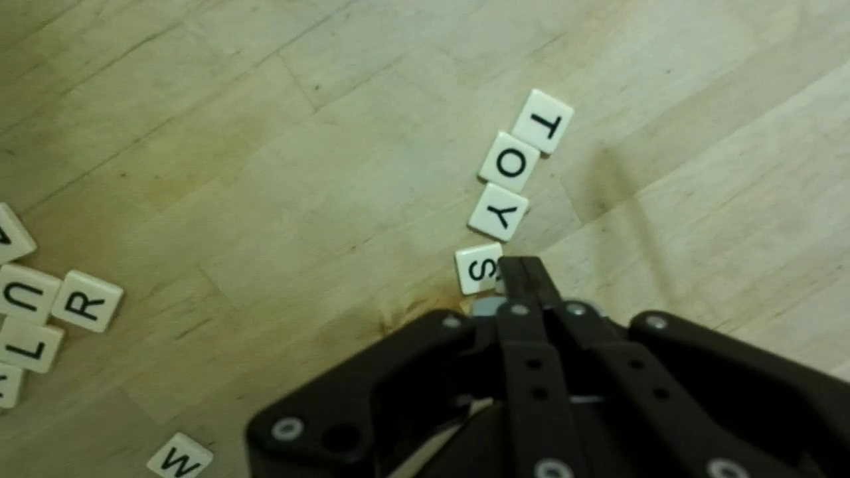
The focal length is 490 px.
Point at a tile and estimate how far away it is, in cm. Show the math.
Location: (544, 118)
Edge pixels: (531, 144), (555, 98)
Size in the image = sqrt((555 - 531)**2 + (144 - 98)**2) = 52 px
True size ~ 1.8 cm
Depth = focal length * true size / size in the image = 490 * 1.8 / 52 = 17.0 cm
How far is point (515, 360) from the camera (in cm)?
9.8
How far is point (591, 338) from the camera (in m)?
0.112
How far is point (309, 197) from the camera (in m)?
0.181
